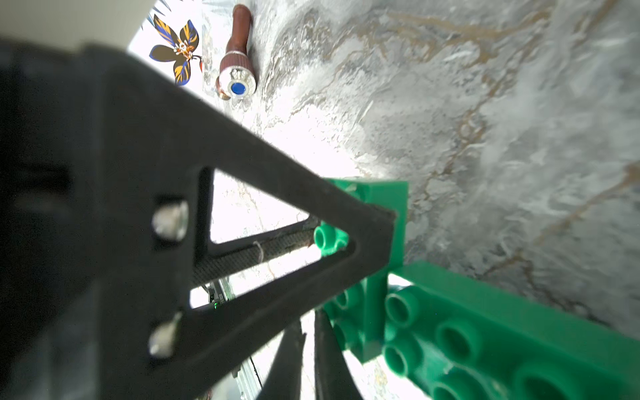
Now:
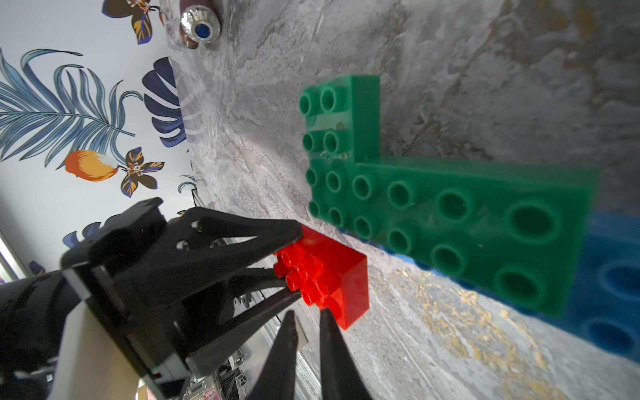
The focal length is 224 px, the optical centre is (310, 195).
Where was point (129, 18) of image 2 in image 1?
[171, 62]
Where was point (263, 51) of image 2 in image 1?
[297, 118]
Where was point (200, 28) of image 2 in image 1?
[236, 86]
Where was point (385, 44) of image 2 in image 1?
[453, 150]
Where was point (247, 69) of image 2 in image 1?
[277, 130]
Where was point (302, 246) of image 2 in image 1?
moved
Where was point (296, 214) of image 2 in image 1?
hidden
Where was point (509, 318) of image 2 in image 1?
out of view
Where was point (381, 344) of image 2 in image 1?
out of view
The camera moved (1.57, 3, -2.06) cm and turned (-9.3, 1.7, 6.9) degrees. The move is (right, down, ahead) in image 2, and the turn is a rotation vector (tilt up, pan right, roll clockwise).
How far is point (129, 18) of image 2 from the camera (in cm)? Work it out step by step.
Match in image 1: (171, 62)
Lens distortion: small, but non-square pixels can throw off triangulation
Depth ≈ 48.7 cm
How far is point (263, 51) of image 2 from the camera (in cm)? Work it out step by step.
Match in image 1: (297, 118)
Lens distortion: small, but non-square pixels can throw off triangulation
Depth ≈ 19.2 cm
